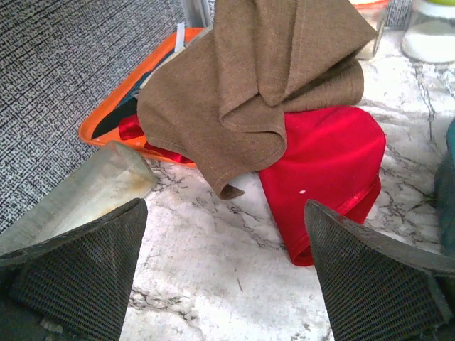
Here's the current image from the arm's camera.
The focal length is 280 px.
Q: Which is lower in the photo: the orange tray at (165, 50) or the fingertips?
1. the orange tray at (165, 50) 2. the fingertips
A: 2
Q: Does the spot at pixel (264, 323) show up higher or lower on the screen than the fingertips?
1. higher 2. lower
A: 2
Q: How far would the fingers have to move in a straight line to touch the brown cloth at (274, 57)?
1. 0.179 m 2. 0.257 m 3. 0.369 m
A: 1
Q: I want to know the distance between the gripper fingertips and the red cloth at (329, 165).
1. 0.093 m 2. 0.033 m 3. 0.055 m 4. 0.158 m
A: 4
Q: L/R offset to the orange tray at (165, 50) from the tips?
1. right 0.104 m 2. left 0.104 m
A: 2
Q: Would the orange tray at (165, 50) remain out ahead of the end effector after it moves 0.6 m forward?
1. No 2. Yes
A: 1
